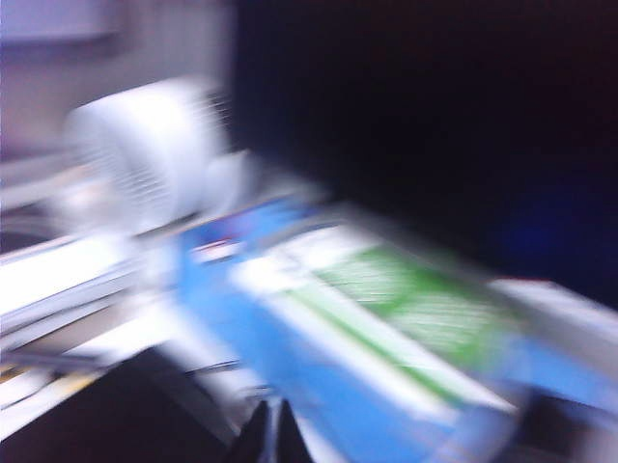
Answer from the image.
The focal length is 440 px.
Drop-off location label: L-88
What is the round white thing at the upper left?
Too blurry to be sure; possibly a small fan

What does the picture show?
A very blurry view of a cluttered area with a round white object, a blue surface with a green and white item on it, and large dark shapes.

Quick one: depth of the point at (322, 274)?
495 mm

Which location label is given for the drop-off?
The drop-off location label is L-88.

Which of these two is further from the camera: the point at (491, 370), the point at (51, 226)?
the point at (51, 226)

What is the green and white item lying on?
A flat blue surface

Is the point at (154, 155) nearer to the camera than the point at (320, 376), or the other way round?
the point at (320, 376)

